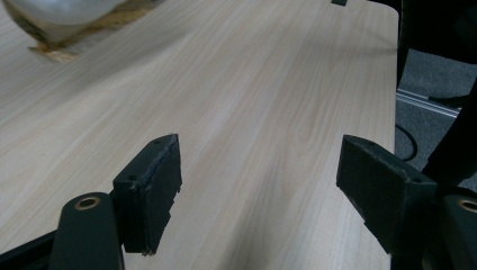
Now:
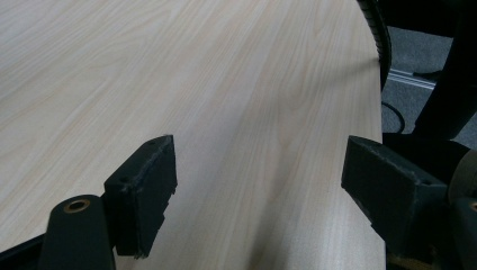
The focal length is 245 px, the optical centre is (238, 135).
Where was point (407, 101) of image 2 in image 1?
[421, 126]
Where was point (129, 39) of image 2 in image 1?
[140, 63]
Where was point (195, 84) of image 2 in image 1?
[201, 119]
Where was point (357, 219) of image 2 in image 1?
out of view
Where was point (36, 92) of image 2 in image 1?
[42, 116]
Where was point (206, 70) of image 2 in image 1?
[214, 103]
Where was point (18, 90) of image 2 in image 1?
[25, 112]
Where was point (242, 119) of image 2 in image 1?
[246, 162]
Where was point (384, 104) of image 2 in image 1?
[397, 126]
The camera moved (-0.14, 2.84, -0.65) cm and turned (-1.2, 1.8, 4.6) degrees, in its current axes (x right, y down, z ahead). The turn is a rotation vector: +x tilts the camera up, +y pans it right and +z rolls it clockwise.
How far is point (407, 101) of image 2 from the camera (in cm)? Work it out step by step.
Match in image 1: (421, 126)
Lens distortion: small
Without the rotation = (421, 126) rotated by (1.2, -1.8, -4.6) degrees = (408, 107)
Parallax in y = 107 − 101 = 6 px, too small to triangulate
Estimated depth ≈ 110.3 cm
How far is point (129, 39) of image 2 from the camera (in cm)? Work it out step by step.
Match in image 1: (140, 63)
Lens distortion: small
Without the rotation = (140, 63) rotated by (1.2, -1.8, -4.6) degrees = (125, 65)
Parallax in y = 65 − 39 = 26 px
Pixels from centre = 65 − 135 = -70 px
Depth = (focal length × move down − pixels from centre × move ahead) ÷ parallax = (245 × 2.84 − (-70) × (-0.65)) ÷ 26 = (695.8 − 45.5) ÷ 26 = 650.3 ÷ 26 = 25.0 cm
